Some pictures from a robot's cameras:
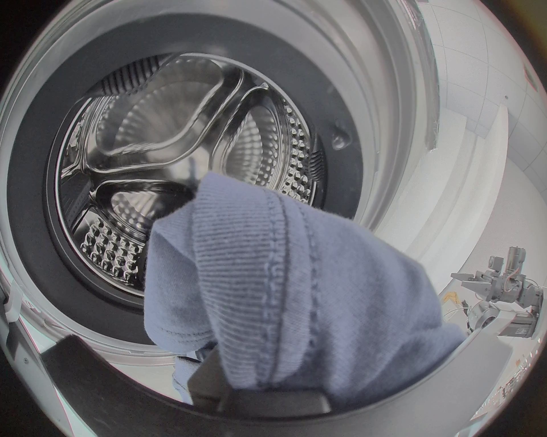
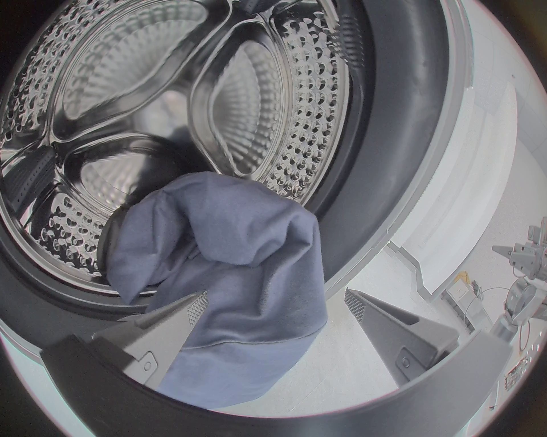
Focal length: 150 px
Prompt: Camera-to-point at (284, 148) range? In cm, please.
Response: 33.0 cm

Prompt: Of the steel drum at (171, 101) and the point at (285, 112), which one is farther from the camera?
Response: the point at (285, 112)

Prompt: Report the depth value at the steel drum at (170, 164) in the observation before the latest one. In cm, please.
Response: 24.7 cm

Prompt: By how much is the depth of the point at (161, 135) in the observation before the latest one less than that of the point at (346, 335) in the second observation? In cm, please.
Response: 26.1 cm

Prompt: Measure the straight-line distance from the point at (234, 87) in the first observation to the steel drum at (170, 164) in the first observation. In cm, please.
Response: 20.8 cm

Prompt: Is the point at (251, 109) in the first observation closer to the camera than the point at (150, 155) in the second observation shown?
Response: nope

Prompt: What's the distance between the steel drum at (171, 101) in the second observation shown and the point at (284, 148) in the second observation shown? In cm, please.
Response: 25.0 cm

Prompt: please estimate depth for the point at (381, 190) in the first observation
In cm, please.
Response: 14.5 cm

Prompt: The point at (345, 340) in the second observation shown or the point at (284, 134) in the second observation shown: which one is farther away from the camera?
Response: the point at (345, 340) in the second observation shown

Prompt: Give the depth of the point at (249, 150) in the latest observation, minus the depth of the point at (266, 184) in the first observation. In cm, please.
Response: -11.7 cm

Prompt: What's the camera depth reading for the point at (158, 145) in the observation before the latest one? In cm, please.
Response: 22.1 cm

